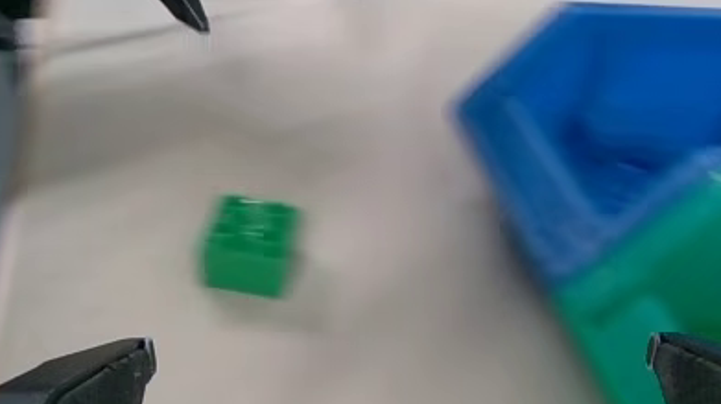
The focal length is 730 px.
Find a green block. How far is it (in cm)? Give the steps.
Location: (253, 238)
Edges: (205, 238), (296, 253)
Span in the image = sqrt((296 - 205)**2 + (253 - 238)**2) = 92 px
Real span ~ 3.2 cm
Distance = focal length * real span / span in the image = 730 * 3.2 / 92 = 25.4 cm
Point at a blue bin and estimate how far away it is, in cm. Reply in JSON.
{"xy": [616, 109], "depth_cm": 32.2}
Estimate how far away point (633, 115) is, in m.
0.33
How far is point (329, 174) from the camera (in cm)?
32.3
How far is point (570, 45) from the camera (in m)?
0.30
